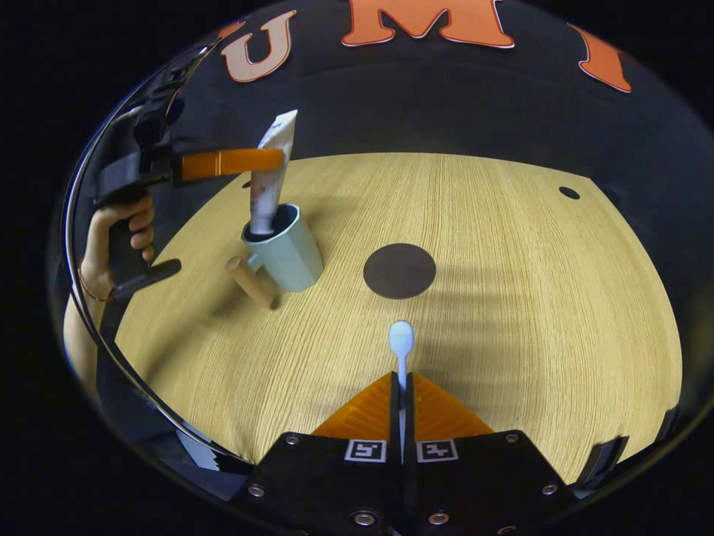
3D dist point (524, 141) to point (372, 312):
53 centimeters.
depth at point (309, 176):
54 centimeters.
point (418, 163) depth:
49 centimeters.
point (372, 312) depth value:
25 centimeters.
point (282, 429) depth:
18 centimeters.
point (524, 141) depth value:
37 centimeters.
point (369, 195) observed depth:
42 centimeters.
